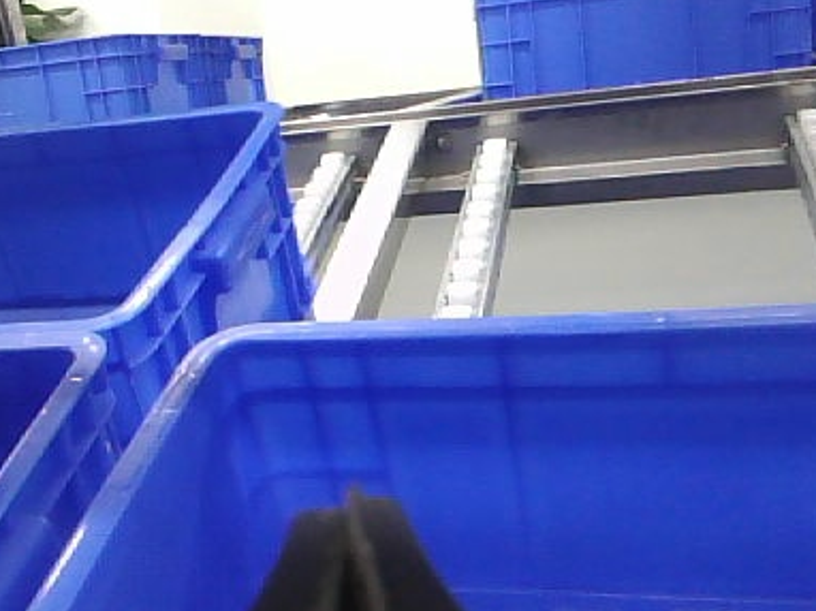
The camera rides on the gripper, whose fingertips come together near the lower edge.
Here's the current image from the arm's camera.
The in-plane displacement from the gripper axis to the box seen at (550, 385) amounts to 9.4 cm right and 13.1 cm down.
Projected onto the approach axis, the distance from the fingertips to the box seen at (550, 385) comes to 32.8 cm.
